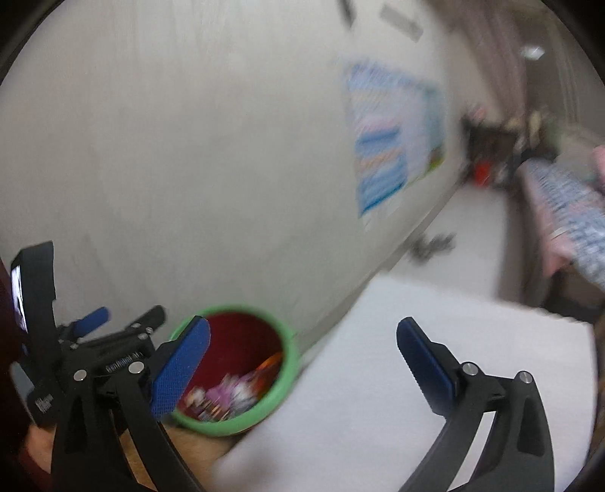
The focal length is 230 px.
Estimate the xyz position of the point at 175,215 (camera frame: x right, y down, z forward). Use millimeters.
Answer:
(-258, -79, 418)

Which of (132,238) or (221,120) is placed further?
(221,120)

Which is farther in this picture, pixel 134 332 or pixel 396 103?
pixel 396 103

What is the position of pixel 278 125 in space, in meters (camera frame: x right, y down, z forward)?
(-0.060, -0.321, 0.509)

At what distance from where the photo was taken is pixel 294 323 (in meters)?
0.763

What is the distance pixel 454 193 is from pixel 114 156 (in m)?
2.425

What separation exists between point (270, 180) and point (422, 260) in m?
0.963

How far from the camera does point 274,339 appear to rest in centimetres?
39.0

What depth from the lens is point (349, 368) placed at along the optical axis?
1.001ft

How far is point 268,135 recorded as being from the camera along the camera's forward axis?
1.652 ft

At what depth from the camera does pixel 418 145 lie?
107.3 centimetres

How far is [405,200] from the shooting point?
42.97 inches

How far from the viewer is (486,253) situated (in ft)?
3.519

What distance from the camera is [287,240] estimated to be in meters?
0.641

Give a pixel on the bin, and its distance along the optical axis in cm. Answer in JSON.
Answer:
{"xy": [287, 363], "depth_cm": 29.8}

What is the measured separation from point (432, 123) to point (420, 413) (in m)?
1.585

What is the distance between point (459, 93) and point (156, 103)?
283.8 cm

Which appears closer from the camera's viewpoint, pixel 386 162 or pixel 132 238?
pixel 132 238
